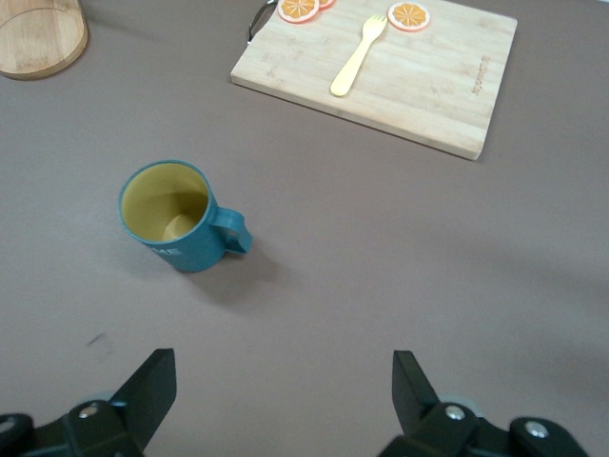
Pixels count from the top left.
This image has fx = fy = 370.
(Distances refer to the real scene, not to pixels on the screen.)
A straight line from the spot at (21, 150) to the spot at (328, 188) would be 15.3 inches long.
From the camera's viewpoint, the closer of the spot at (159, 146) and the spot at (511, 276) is the spot at (511, 276).
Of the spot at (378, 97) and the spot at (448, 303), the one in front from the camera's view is the spot at (448, 303).
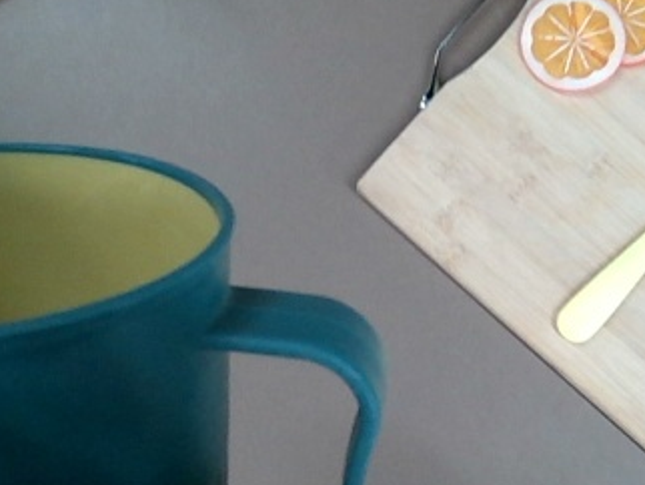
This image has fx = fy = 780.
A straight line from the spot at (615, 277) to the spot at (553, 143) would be 3.3 inches long.
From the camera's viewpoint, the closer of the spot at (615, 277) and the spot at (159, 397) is the spot at (159, 397).
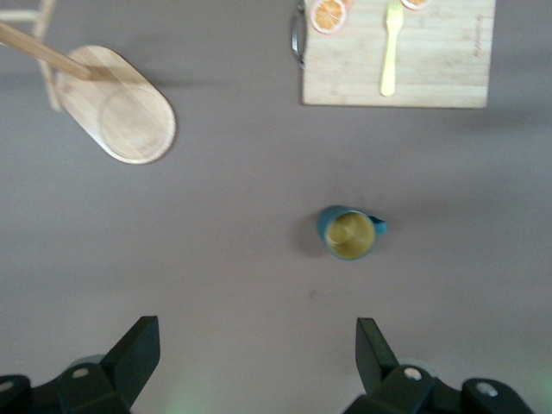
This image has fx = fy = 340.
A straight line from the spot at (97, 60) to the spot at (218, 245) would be 14.7 inches long.
